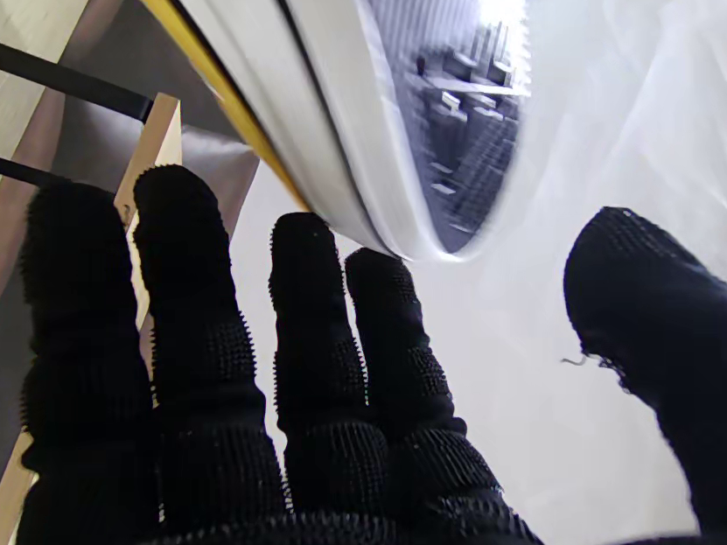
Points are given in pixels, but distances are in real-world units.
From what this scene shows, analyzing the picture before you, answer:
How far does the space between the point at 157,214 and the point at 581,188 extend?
2.067 feet

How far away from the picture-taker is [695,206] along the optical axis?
2.293 ft

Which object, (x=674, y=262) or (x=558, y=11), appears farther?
(x=558, y=11)

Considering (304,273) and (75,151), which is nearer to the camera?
(304,273)

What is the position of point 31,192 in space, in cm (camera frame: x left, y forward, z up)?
(31.1, 41.3, 7.5)

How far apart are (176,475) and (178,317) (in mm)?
28

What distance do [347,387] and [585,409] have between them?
1.823 feet

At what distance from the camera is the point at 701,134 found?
2.380 ft

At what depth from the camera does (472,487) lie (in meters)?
0.096

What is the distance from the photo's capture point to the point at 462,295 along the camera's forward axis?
21.42 inches

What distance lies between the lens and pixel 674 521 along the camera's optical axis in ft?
1.990

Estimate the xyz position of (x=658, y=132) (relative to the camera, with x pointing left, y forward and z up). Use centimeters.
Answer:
(-40.2, 69.4, 19.3)

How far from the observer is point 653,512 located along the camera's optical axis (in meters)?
0.600

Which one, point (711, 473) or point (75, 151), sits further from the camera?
point (75, 151)

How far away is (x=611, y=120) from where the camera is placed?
0.666 metres

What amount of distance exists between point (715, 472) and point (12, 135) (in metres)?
0.510

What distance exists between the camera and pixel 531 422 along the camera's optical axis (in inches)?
21.88

